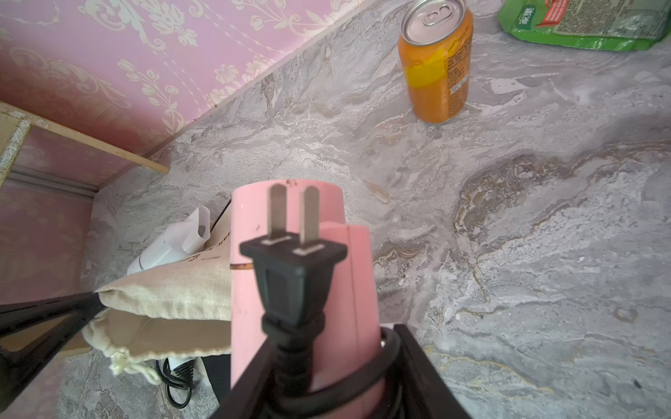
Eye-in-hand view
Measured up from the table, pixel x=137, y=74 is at 11.7 cm.
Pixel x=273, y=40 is 2.1 cm above the table.
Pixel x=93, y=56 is 17.5 cm above the table.
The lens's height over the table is 29.1 cm.
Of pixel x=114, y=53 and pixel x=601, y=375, pixel x=114, y=53 is higher.
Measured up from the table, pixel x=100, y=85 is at 14.2 cm.
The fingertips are 19.5 cm off the table.
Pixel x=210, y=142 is 0.0 cm above the table.
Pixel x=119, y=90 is 11.8 cm above the table.
